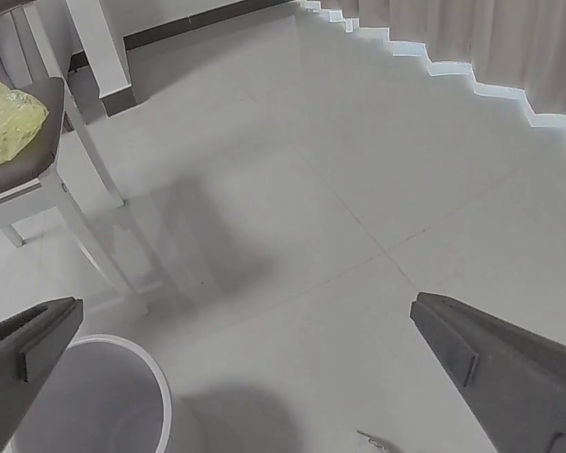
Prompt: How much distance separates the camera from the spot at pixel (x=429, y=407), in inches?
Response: 23 inches

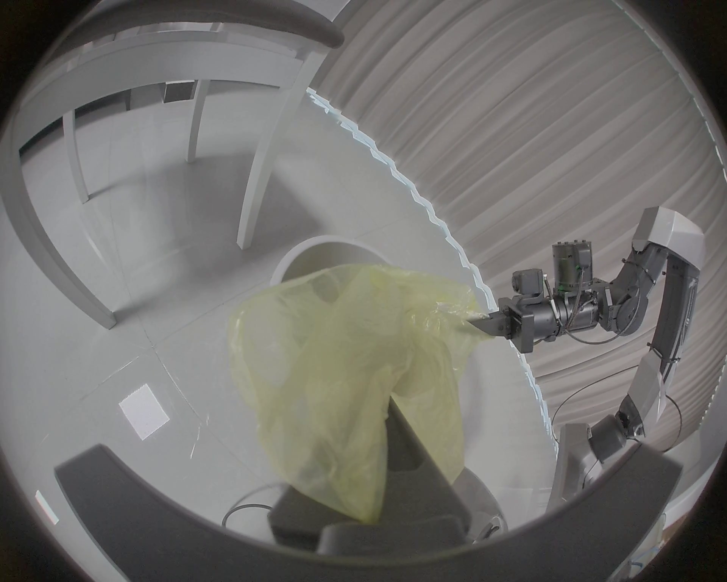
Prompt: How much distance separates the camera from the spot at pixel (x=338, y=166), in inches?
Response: 33 inches

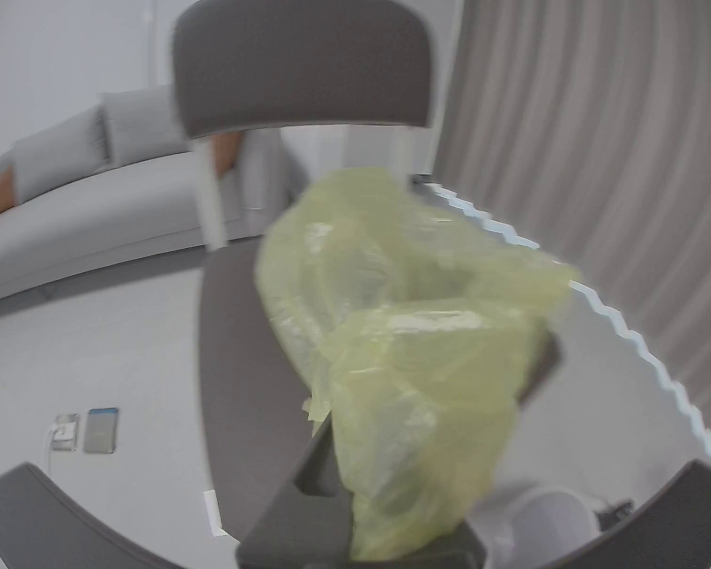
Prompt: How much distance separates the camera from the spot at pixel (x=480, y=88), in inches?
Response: 51 inches

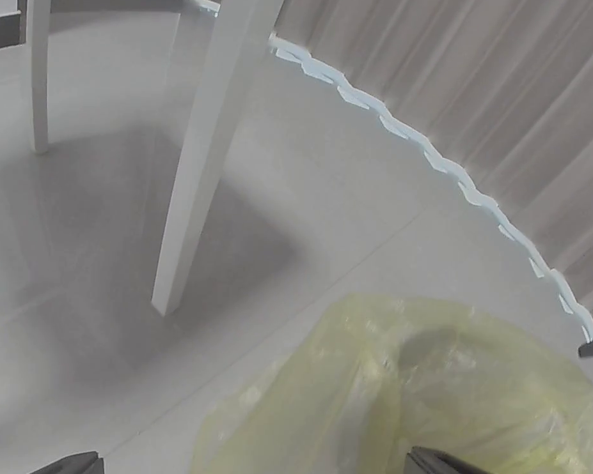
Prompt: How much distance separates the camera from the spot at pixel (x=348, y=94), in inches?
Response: 55 inches

